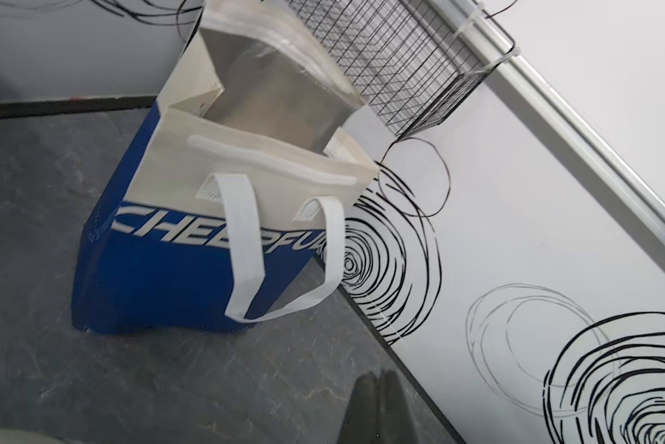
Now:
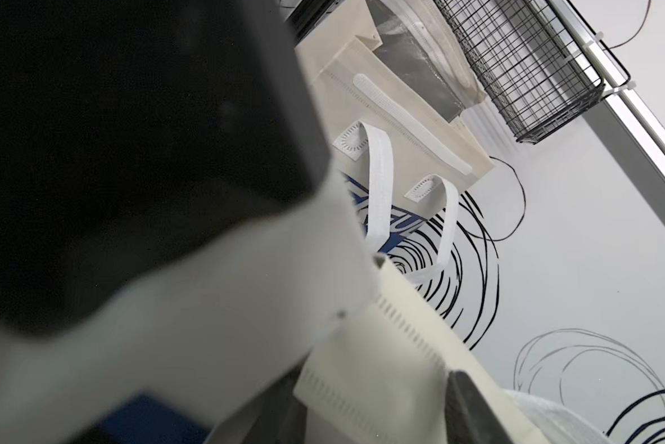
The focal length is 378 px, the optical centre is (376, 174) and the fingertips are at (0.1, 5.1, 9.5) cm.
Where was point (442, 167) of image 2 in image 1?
[320, 188]
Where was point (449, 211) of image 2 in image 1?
[331, 229]
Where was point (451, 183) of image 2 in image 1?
[335, 198]
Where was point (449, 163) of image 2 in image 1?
[327, 182]
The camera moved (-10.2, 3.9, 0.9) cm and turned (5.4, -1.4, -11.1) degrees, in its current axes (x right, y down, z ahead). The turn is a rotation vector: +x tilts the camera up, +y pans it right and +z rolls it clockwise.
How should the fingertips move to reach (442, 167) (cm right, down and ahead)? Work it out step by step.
Match in image 1: (320, 188)
Lens distortion: small
Without the rotation = (320, 188) rotated by (-5.4, 1.4, 11.1) degrees = (324, 213)
Parallax in x = 324 - 442 = -118 px
Pixels from centre = 324 - 376 = -52 px
Depth = (focal length × move right - pixels from centre × move ahead) / parallax = (378 × (-10.2) - (-52) × 0.9) / (-118) = (-3855.6 - (-46.8)) / (-118) = -3808.8 / (-118) = 32.3 cm
Right of the camera = (x - centre x) × depth / focal length = (442 - 376) × 32.3 / 378 = 5.6 cm
Down from the camera = (y - centre y) × depth / focal length = (167 - 174) × 32.3 / 378 = -0.6 cm
Offset = (right, down, depth) - fingertips = (5.6, -0.6, 32.3) - (0.1, 5.1, 9.5) = (5.5, -5.7, 22.8) cm
Between the fingers? no
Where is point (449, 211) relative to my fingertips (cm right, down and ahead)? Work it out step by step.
Match in image 1: (331, 229)
Lens distortion: small
Without the rotation = (331, 229) rotated by (-5.4, 1.4, 11.1) degrees = (326, 257)
Parallax in x = 326 - 449 = -123 px
Pixels from centre = 326 - 376 = -50 px
Depth = (focal length × move right - pixels from centre × move ahead) / parallax = (378 × (-10.2) - (-50) × 0.9) / (-123) = (-3855.6 - (-45)) / (-123) = -3810.6 / (-123) = 31.0 cm
Right of the camera ≈ 6.0 cm
Down from the camera ≈ 2.8 cm
Offset = (right, down, depth) - fingertips = (6.0, 2.8, 31.0) - (0.1, 5.1, 9.5) = (5.9, -2.3, 21.5) cm
Between the fingers? no
